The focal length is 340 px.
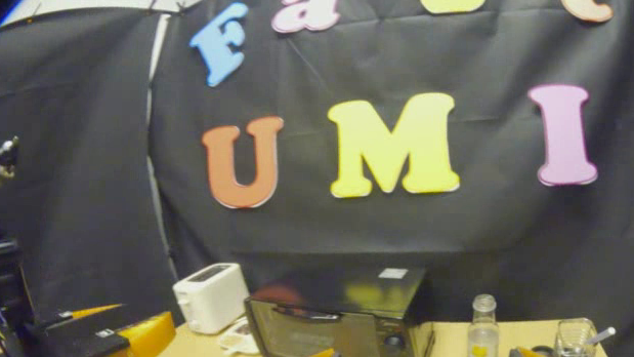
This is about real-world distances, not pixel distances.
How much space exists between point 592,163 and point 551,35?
0.427 m

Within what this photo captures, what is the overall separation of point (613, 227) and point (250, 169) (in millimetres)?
1109

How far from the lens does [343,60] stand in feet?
3.114

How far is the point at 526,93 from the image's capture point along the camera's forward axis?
27.58 inches

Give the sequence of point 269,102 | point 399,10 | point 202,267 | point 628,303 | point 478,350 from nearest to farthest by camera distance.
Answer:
point 478,350 → point 628,303 → point 399,10 → point 269,102 → point 202,267

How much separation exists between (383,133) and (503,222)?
0.422 m

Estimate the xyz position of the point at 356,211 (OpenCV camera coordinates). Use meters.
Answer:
(0.113, 0.107, 0.927)

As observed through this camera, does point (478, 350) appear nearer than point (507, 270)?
Yes

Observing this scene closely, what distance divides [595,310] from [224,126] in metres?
1.352

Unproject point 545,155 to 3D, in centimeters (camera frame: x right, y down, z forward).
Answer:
(55.0, -8.7, 66.9)

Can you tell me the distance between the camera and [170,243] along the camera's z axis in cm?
126.1

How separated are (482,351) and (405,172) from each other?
1.830 ft

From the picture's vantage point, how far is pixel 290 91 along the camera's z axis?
39.68 inches

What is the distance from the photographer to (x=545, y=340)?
495 millimetres

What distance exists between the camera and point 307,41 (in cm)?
99.1

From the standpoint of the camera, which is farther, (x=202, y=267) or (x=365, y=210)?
(x=202, y=267)

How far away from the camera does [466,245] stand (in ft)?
2.522

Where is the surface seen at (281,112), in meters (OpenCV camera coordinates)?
(-0.121, -0.236, 1.023)

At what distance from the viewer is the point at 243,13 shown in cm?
108.5

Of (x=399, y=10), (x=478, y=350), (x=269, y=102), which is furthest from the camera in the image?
(x=269, y=102)

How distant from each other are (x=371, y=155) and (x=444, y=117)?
0.233 metres

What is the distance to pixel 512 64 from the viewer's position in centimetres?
71.5

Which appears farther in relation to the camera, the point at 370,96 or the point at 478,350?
the point at 370,96
